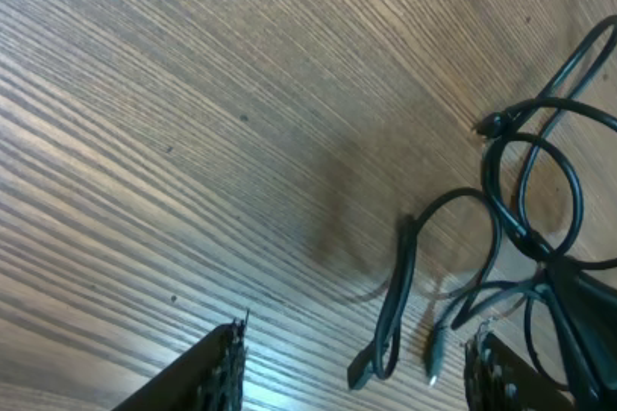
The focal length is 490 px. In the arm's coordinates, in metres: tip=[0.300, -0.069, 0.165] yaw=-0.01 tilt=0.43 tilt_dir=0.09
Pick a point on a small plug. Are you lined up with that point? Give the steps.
Small plug: at (363, 366)
Going straight down, the gripper lands at: (210, 112)
Offset right in the image ≈ 0.089 m
Offset up in the image ≈ -0.207 m
Image right, in the arm's axes = (cos(yaw), sin(yaw)) = (cos(-0.01), sin(-0.01)) = (1.000, -0.010)
Image up, in the arm's axes = (-sin(yaw), cos(yaw)) = (0.010, 1.000)
Move = offset right × image right + offset up × image up = 0.089 × (1.000, -0.010) + (-0.207) × (0.010, 1.000) = (0.087, -0.208) m
New position = tip + move = (0.300, -0.069) + (0.087, -0.208) = (0.387, -0.277) m
Distance to move = √(0.087² + (-0.208)²) = 0.225 m
Lined up (within 0.02 m)? 0.225 ≥ 0.02, so no
